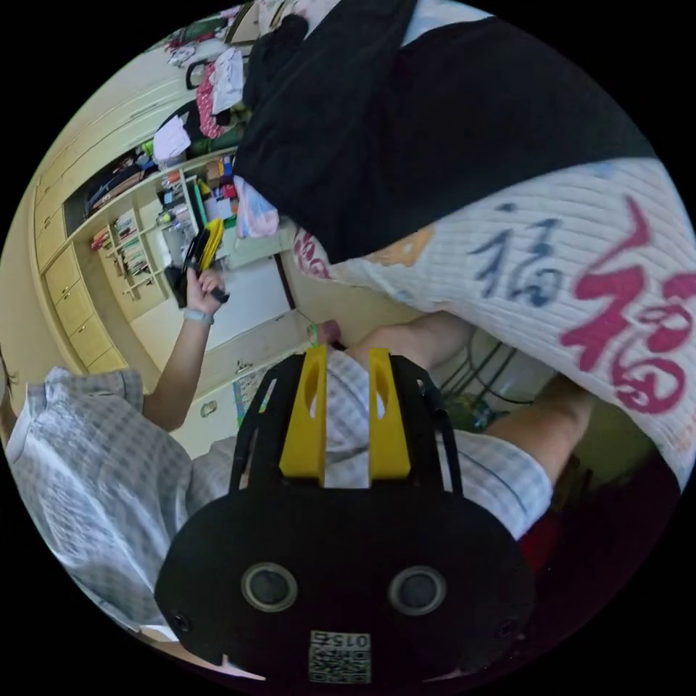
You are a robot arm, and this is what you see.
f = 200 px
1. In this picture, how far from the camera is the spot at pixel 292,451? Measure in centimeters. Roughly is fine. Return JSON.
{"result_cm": 6}
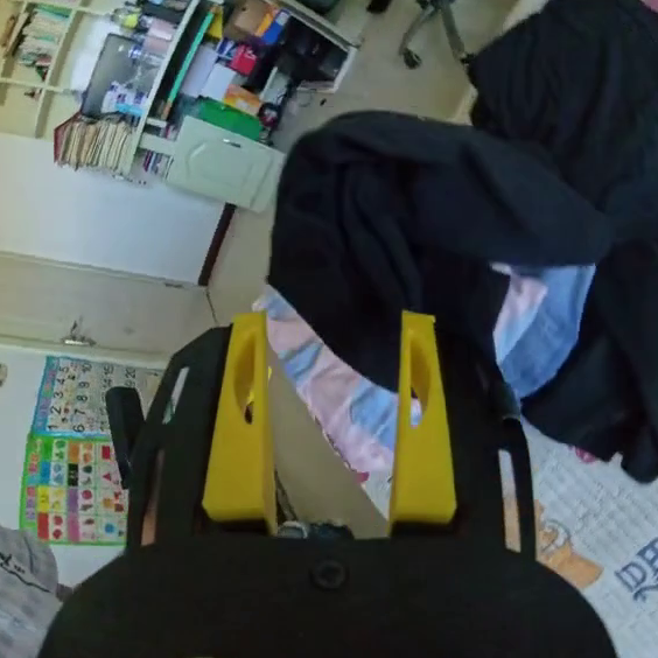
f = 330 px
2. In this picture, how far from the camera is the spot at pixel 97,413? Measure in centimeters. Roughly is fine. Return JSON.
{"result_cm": 124}
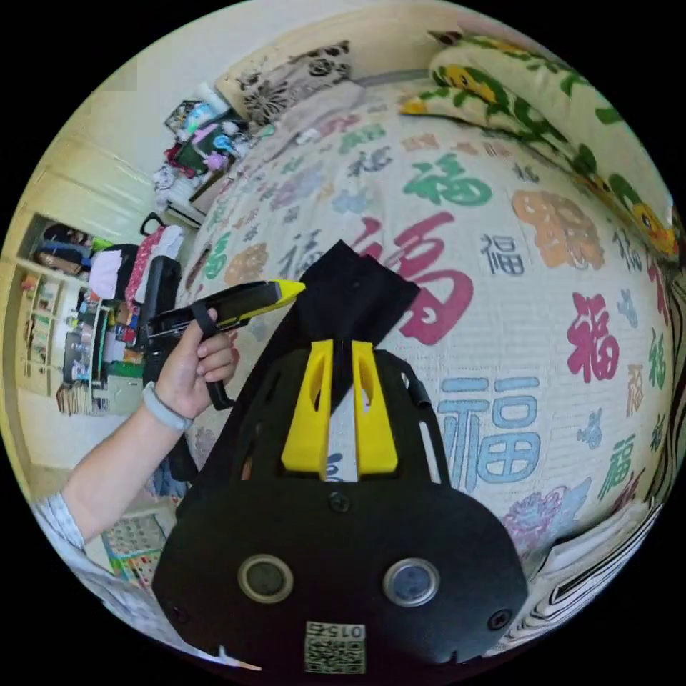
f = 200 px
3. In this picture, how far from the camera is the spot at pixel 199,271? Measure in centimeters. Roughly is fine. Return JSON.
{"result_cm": 56}
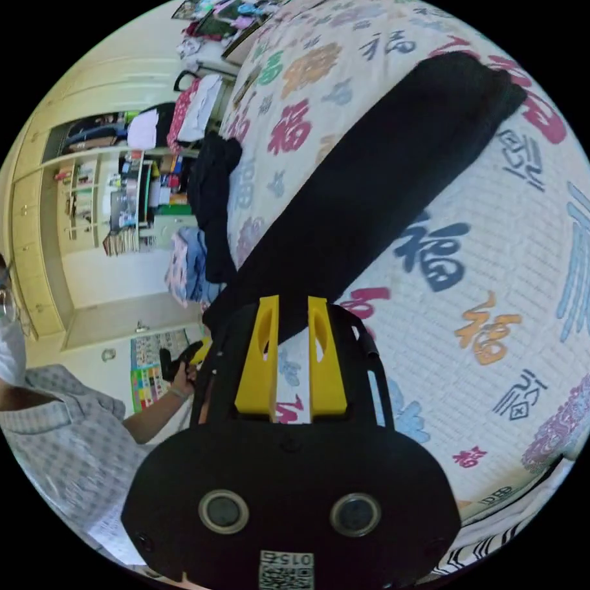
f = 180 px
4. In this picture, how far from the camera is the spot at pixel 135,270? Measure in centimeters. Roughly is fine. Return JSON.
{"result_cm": 187}
